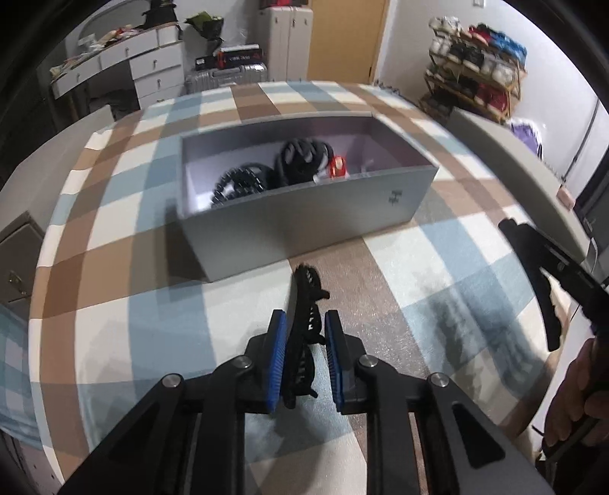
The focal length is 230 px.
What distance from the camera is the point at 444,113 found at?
3.644 ft

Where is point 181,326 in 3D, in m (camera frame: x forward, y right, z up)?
(0.133, -0.081, -0.044)

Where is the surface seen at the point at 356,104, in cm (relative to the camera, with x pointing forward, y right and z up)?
(37.1, 9.8, 29.8)

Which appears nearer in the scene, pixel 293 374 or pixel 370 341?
pixel 293 374

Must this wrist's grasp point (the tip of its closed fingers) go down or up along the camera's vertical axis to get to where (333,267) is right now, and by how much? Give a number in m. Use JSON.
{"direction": "up", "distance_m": 0.029}

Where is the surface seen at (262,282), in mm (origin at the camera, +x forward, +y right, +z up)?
(157, -29, -16)

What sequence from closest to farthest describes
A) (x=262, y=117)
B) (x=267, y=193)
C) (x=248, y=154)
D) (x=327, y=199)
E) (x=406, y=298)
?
(x=267, y=193)
(x=327, y=199)
(x=406, y=298)
(x=248, y=154)
(x=262, y=117)

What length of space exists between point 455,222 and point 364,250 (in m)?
0.124

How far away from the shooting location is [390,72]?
1633mm

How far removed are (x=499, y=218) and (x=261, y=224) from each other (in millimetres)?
310

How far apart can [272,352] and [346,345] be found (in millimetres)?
30

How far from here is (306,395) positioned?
119 millimetres

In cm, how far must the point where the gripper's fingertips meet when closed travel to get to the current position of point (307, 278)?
3.1

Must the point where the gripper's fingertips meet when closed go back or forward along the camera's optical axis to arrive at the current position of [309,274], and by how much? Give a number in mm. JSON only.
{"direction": "forward", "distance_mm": 24}

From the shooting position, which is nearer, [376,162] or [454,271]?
[454,271]

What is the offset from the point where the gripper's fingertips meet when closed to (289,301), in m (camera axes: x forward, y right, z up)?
(0.021, -0.010, 0.008)

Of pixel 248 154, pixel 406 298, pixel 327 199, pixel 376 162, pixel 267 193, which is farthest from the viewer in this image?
pixel 376 162

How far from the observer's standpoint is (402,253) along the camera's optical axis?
181mm

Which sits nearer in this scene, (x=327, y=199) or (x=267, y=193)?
(x=267, y=193)

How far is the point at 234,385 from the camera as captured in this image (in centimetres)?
6.7

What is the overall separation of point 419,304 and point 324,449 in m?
0.120

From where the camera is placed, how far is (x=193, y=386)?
0.069 metres

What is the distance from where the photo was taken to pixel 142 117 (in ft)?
1.038

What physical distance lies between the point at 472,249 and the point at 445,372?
133mm

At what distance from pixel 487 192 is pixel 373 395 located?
0.353 metres

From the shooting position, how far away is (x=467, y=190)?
0.254 meters

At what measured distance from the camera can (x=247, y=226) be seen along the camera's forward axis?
125mm
